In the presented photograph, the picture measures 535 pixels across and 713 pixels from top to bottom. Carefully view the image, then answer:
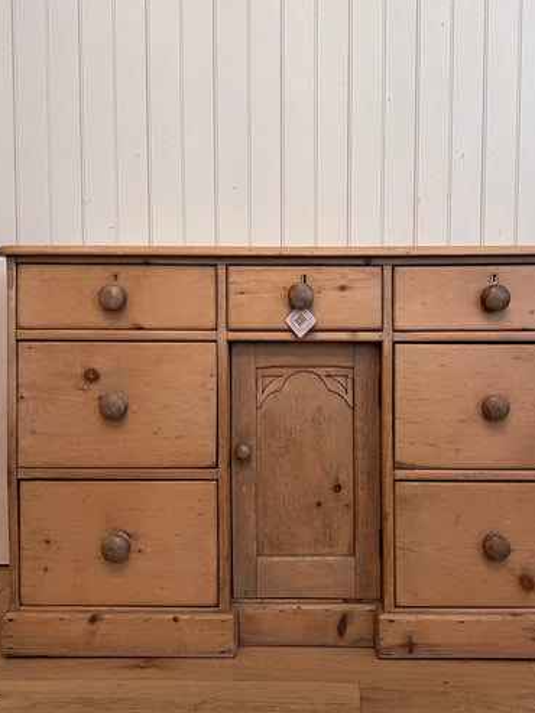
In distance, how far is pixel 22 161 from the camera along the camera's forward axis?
2.13m

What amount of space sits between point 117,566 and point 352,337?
0.69 metres

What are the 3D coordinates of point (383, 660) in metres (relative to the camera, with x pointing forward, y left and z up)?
(1.61, -0.24, -0.63)

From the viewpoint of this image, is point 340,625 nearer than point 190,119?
Yes

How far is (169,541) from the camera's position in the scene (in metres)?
1.65

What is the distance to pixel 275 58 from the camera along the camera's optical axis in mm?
2042

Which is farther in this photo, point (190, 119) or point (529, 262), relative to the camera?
point (190, 119)

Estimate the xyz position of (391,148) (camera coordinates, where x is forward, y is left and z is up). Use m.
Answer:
(2.05, -0.33, 0.56)

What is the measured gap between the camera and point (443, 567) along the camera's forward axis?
5.32 feet

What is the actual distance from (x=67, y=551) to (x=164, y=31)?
1.35 meters

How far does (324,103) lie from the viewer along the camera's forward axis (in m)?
2.05

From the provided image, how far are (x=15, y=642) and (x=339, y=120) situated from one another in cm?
147

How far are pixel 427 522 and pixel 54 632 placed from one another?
2.66 feet

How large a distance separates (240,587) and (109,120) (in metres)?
1.26

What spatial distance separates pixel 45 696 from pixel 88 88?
1482 millimetres

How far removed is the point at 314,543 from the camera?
1681 millimetres

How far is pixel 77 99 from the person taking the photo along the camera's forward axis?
209 centimetres

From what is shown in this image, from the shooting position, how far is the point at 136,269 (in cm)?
163

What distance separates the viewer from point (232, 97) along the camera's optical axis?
2061mm

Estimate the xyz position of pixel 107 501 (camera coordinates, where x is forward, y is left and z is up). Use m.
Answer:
(1.66, 0.33, -0.30)
